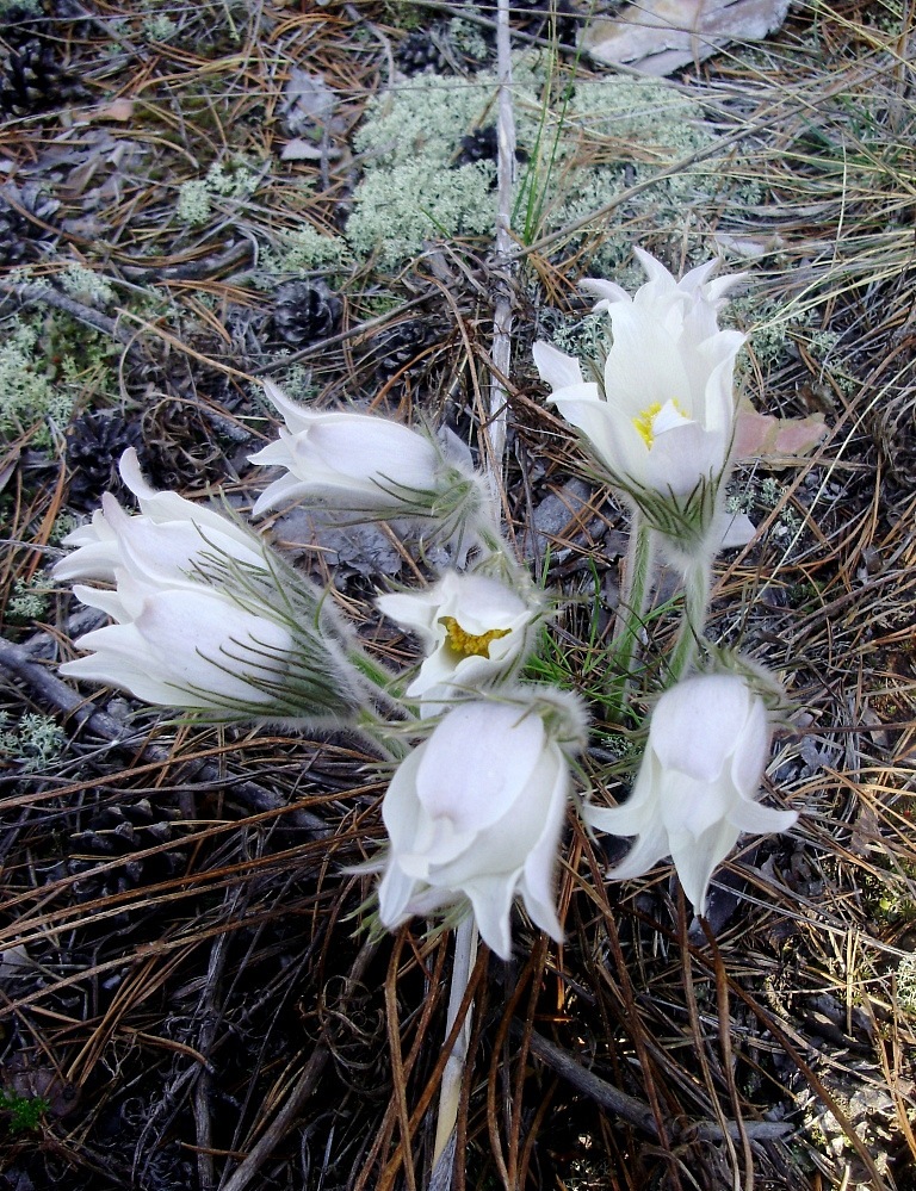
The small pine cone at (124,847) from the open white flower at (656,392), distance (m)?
0.178 meters

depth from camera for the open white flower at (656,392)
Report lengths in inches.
10.9 inches

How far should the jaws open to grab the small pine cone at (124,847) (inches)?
0.9 inches

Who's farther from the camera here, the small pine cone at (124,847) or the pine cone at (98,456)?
The pine cone

